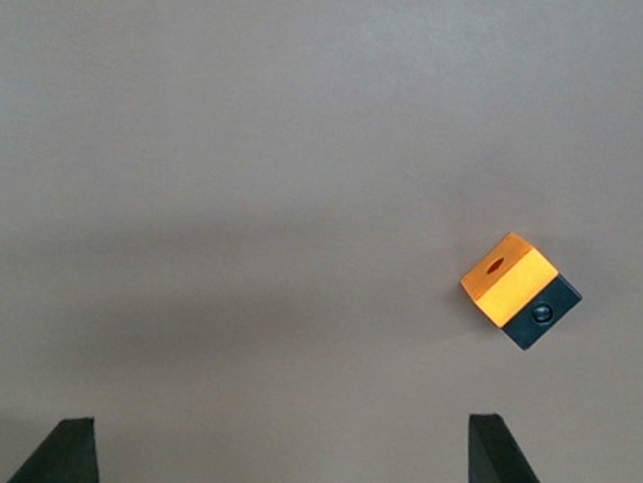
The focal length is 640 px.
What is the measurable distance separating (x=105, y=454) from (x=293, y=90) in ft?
1.401

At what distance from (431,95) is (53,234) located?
0.399 metres

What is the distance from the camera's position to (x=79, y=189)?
2.056 ft

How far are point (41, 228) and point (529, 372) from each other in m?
0.513

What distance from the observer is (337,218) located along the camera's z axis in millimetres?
625

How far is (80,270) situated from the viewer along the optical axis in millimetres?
643

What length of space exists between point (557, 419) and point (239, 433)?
32.7cm

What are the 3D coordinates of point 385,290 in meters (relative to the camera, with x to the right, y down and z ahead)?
(0.064, 0.048, 0.638)

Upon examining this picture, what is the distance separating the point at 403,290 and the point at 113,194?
0.995 ft

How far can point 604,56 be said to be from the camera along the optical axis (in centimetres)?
58.5

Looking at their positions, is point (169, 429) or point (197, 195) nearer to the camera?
point (197, 195)

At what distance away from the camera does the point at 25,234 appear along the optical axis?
25.10 inches

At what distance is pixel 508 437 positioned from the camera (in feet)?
0.478

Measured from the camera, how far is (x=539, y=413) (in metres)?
0.659

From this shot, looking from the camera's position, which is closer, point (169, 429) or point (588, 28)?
point (588, 28)

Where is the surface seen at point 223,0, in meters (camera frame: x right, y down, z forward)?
(-0.093, -0.228, 0.585)

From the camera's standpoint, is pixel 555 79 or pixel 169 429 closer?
pixel 555 79

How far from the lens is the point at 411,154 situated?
610 millimetres

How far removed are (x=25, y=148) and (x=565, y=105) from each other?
1.734 ft

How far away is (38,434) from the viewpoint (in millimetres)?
681

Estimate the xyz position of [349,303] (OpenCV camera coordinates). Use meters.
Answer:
(0.028, 0.061, 0.642)
